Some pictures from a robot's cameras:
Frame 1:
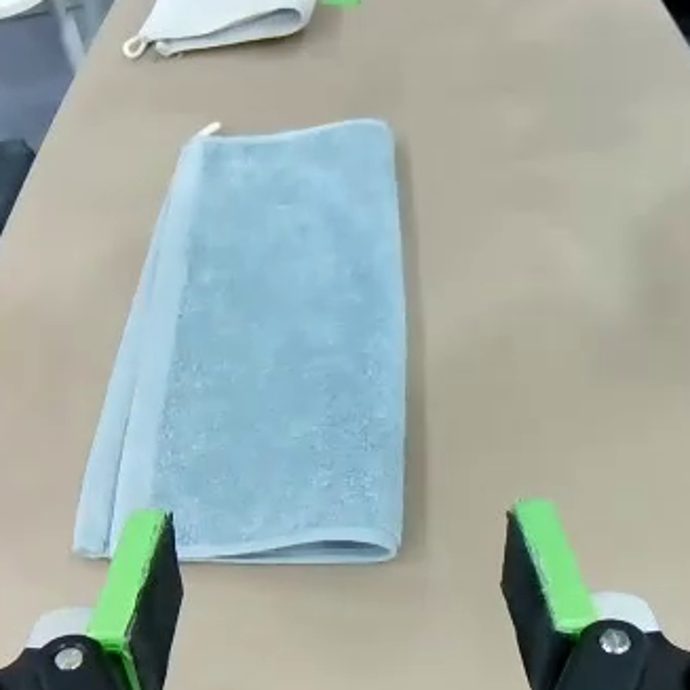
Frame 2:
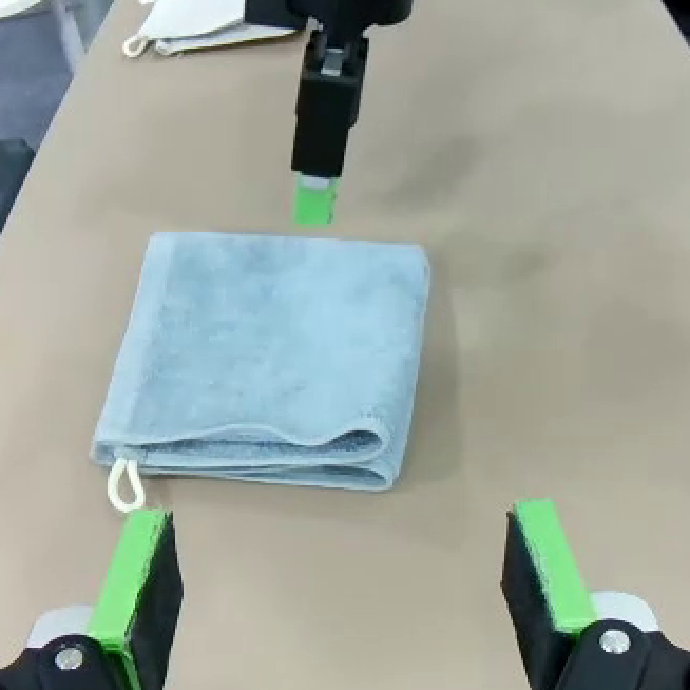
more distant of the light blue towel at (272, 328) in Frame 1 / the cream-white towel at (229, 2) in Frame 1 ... the cream-white towel
